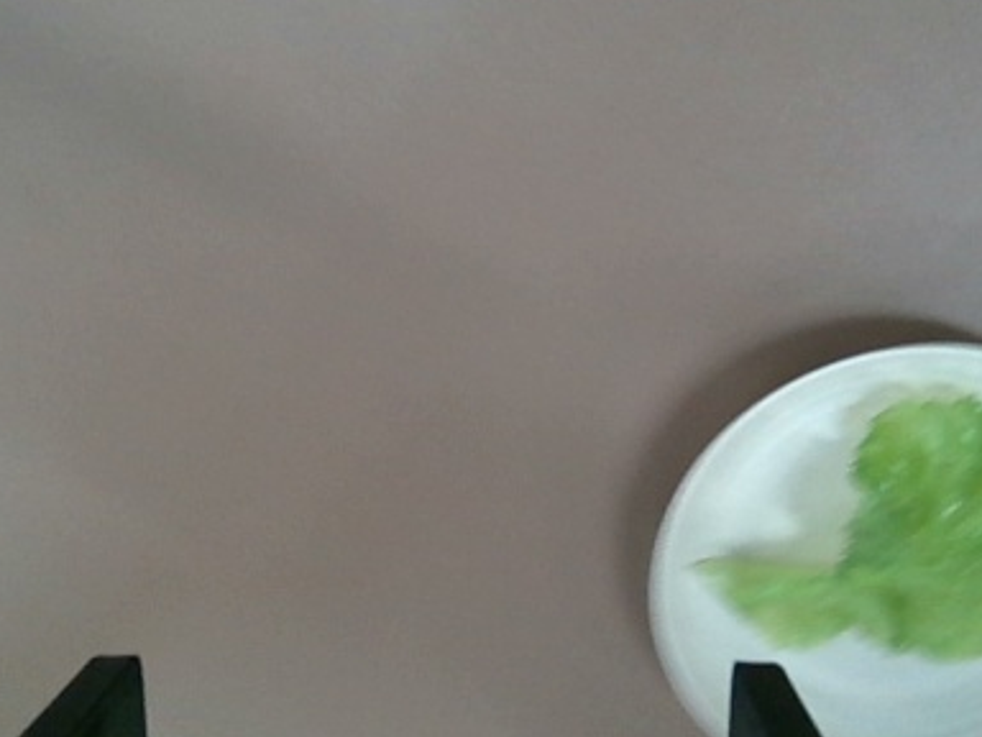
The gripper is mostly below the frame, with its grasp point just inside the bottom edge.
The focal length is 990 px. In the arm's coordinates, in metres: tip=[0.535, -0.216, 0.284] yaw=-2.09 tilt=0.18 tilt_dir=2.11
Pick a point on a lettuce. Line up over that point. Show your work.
Lettuce: pixel (942, 574)
Where the gripper would land: (532, 323)
Error right in the picture ≈ 0.184 m
Error up in the picture ≈ -0.111 m
Picture right, in the arm's axes = (cos(yaw), sin(yaw)) = (cos(-2.09), sin(-2.09)) = (-0.496, -0.868)
Picture up, in the arm's axes = (-sin(yaw), cos(yaw)) = (0.868, -0.496)
Move = error right · picture right + error up · picture up = 0.184 · (-0.496, -0.868) + (-0.111) · (0.868, -0.496) = (-0.188, -0.105) m
New position = tip + move = (0.535, -0.216) + (-0.188, -0.105) = (0.347, -0.321) m
Distance to move = √((-0.188)² + (-0.105)²) = 0.215 m
Lined up to begin with (within 0.02 m)? 0.215 ≥ 0.02, so no
